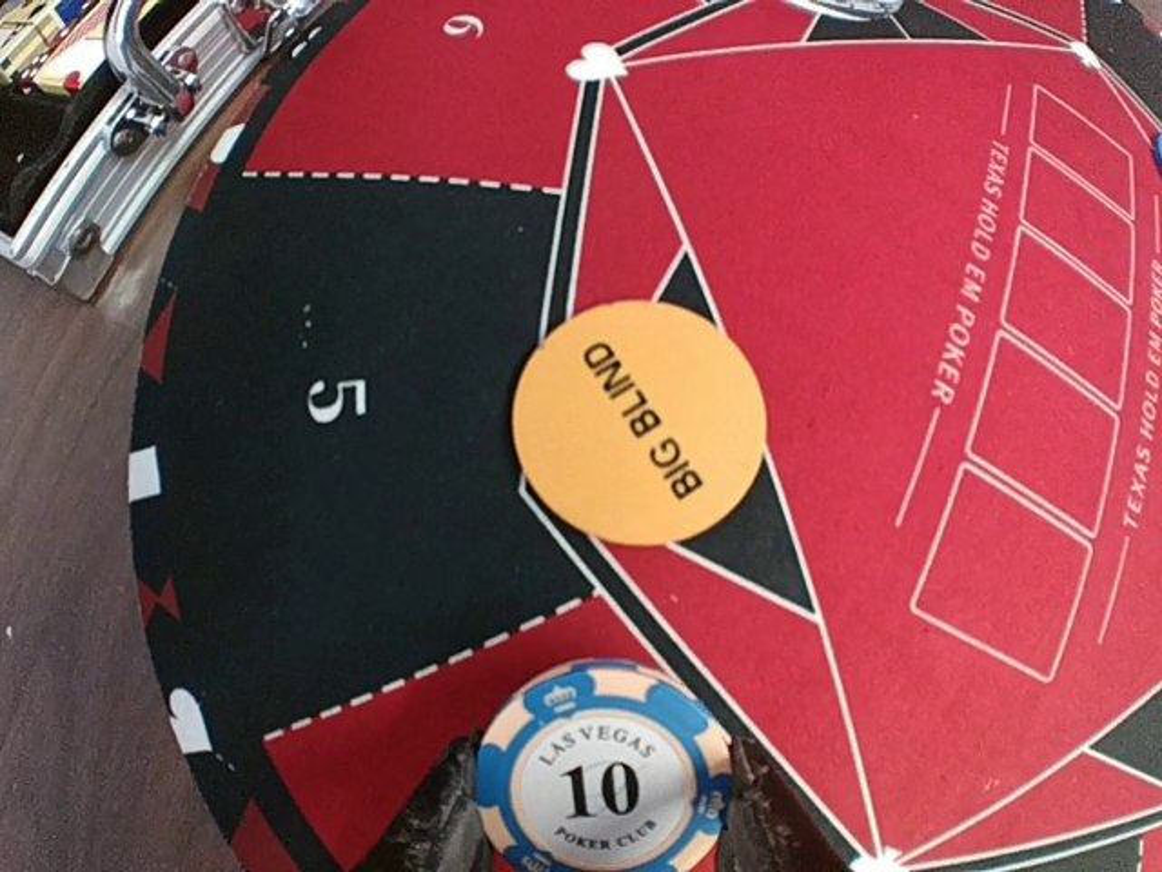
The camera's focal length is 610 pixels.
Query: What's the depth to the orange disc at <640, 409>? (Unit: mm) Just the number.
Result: 116
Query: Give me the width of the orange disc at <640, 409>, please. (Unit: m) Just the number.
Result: 0.049
